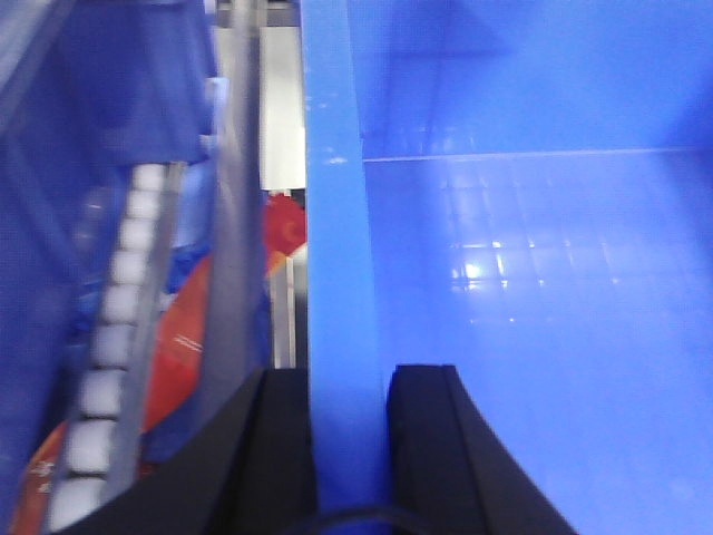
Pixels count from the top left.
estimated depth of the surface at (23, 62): 34.3 cm.
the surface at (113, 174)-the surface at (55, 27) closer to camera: The surface at (55, 27).
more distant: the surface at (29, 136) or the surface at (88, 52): The surface at (88, 52).
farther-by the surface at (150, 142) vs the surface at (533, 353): 25.3 cm.
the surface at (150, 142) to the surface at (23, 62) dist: 18.2 cm.
